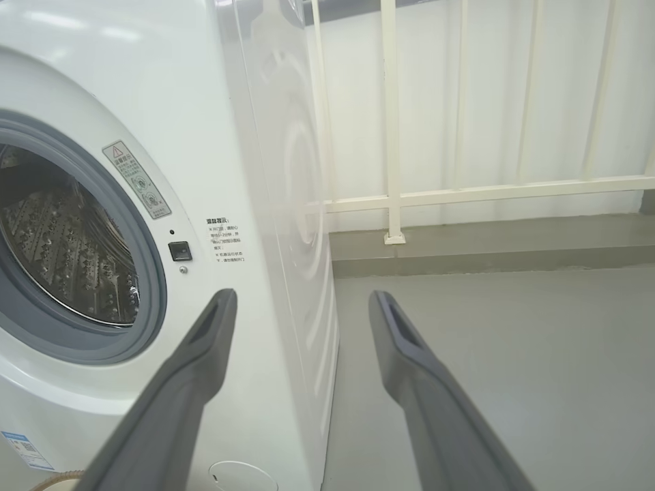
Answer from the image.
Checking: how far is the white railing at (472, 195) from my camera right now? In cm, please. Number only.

121.6

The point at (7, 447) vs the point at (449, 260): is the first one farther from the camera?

No

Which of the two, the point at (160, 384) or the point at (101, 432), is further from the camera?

point at (101, 432)

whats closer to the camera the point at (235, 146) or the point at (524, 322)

point at (235, 146)

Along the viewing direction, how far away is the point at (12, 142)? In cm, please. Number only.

31.7

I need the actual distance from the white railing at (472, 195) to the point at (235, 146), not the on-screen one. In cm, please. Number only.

109.5

